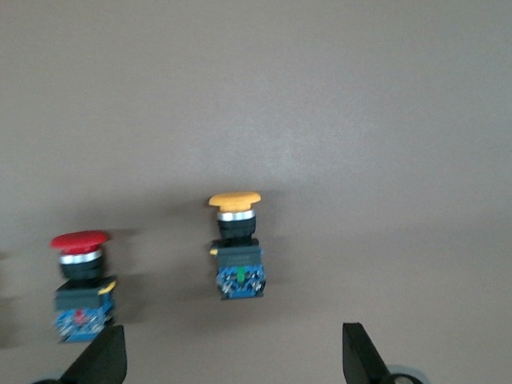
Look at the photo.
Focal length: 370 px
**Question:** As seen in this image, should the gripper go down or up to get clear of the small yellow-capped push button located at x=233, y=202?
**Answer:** down

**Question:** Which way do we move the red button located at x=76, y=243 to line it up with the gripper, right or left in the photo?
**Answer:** right

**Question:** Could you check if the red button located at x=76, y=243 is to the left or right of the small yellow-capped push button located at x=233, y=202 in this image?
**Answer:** left

